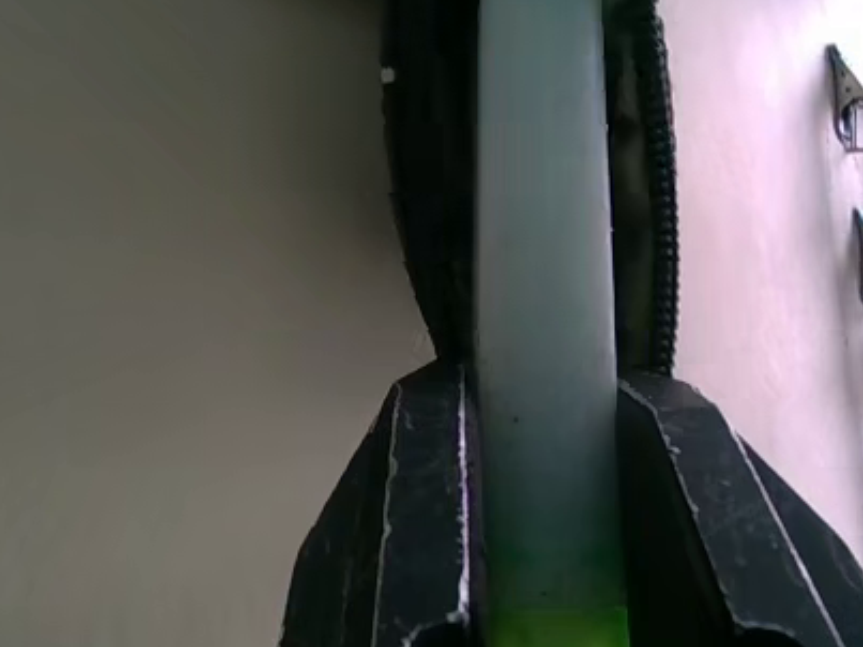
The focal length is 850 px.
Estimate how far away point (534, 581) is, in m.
0.079
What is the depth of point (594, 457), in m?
0.082
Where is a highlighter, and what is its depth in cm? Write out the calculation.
Position in the image: (547, 251)
Opposite edges: (479, 377), (614, 367)
Apparent size = sqrt((614 - 479)**2 + (377 - 367)**2) = 135 px
Real size ~ 1.4 cm
Distance from the camera = focal length * real size / apparent size = 850 * 1.4 / 135 = 8.8 cm
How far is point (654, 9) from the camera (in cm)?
9.9
